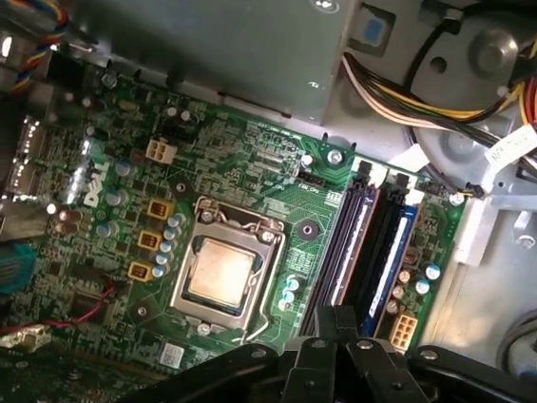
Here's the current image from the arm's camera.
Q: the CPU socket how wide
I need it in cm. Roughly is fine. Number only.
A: 5
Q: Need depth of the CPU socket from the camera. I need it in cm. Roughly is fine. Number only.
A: 21
